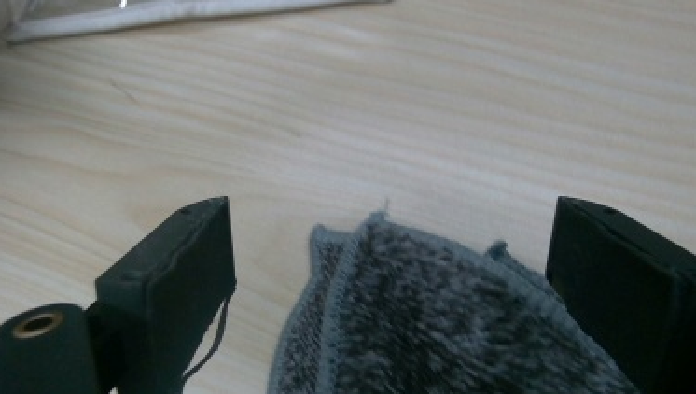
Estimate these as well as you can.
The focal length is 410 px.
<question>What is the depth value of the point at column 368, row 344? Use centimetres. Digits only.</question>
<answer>12.9</answer>
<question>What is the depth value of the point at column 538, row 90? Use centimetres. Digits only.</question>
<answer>18.3</answer>
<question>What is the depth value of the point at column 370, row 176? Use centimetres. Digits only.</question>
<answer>17.2</answer>
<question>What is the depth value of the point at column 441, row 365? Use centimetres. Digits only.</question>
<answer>11.7</answer>
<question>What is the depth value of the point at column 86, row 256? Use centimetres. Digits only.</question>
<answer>16.6</answer>
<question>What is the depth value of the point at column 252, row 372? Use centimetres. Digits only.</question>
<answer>14.5</answer>
